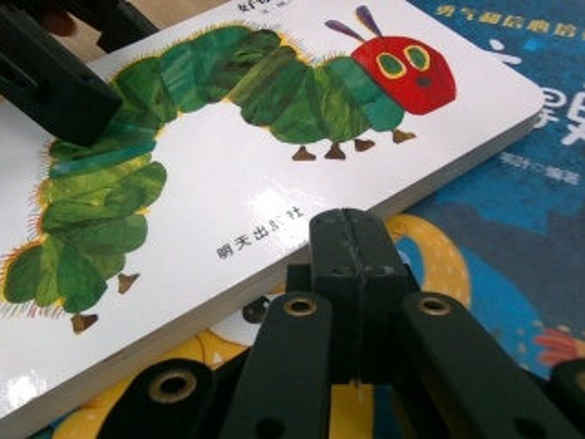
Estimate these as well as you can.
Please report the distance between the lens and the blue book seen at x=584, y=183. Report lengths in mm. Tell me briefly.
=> The depth is 111 millimeters.
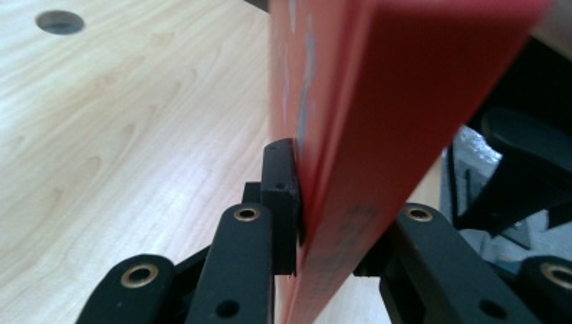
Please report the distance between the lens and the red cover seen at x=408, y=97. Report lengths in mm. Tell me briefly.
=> The depth is 42 millimeters.
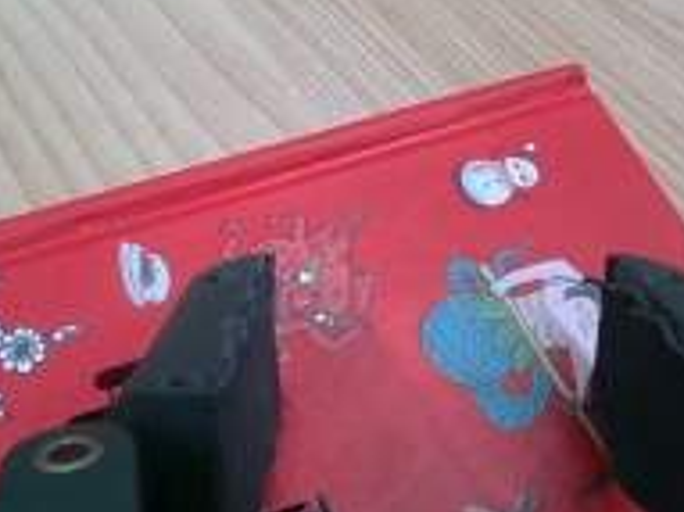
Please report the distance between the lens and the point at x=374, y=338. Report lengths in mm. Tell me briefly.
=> The depth is 115 millimeters.
